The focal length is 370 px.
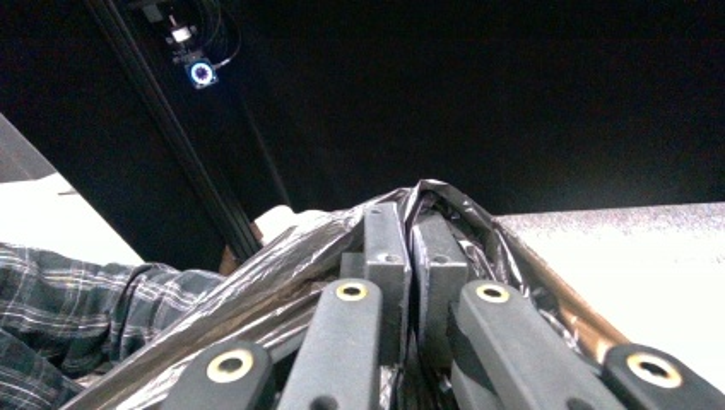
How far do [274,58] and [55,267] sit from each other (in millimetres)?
808

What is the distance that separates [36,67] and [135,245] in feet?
1.575

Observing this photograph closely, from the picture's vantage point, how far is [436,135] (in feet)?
3.545

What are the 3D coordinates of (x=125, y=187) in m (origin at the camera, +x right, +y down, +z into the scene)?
(-0.645, -0.048, 1.008)

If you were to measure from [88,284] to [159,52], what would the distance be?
0.806m

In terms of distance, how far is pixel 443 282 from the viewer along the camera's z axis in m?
0.076

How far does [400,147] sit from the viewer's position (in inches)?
44.75

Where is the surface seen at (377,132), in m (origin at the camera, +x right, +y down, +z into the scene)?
(0.045, -0.219, 1.124)

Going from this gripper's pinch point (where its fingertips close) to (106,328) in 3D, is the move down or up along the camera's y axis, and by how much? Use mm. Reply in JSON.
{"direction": "down", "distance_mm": 138}

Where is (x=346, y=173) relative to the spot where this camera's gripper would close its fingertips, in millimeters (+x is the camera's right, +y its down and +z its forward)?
(-62, -113, 1148)

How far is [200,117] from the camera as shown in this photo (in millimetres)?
1159

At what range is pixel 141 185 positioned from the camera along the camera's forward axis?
1055 mm

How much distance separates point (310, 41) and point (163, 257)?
770 millimetres

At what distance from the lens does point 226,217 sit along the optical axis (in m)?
1.305

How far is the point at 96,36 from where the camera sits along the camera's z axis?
92.6 centimetres

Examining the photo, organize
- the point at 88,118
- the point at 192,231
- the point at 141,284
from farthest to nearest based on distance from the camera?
the point at 192,231
the point at 88,118
the point at 141,284

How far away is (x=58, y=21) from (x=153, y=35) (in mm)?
196

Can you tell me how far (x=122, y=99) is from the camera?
39.21 inches

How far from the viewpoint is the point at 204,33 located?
1.016 meters

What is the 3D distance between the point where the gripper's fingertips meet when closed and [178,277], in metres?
0.414

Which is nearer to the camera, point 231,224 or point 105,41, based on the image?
point 105,41

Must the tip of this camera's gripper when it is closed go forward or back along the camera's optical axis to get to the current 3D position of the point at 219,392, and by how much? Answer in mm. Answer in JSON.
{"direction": "back", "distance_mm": 62}

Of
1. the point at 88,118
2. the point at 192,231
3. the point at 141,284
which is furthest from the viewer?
the point at 192,231

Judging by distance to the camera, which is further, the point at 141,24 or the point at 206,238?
the point at 206,238

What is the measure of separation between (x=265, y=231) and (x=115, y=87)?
26.95 inches

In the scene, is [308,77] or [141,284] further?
[308,77]

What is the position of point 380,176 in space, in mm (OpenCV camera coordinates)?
(61, -92, 1228)
